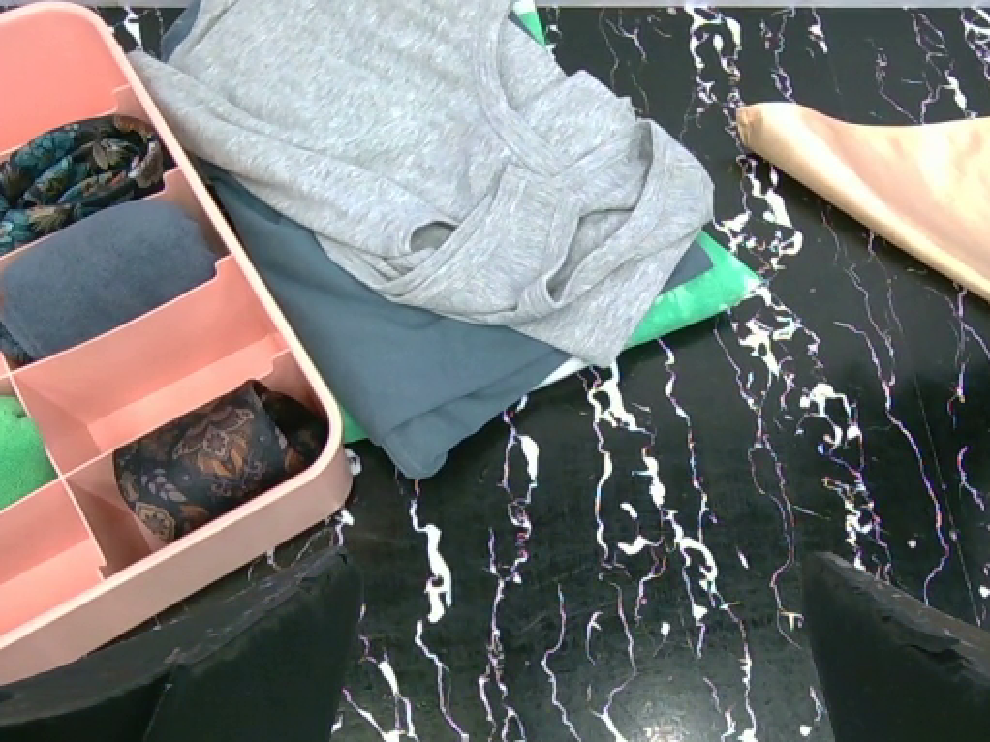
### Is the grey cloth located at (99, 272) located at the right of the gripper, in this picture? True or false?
false

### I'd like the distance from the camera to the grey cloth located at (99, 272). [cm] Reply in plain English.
The scene depth at the grey cloth located at (99, 272) is 34.4 cm.

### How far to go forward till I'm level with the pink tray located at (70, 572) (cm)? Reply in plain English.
Projected onto the approach axis, the distance from the fingertips to the pink tray located at (70, 572) comes to 12.2 cm.

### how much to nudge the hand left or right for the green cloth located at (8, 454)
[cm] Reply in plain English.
The side offset from the fingertips to the green cloth located at (8, 454) works out to 25.3 cm left.

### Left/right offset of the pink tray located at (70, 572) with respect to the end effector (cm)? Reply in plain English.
The left/right gap between the gripper fingers and the pink tray located at (70, 572) measures 26.4 cm left.

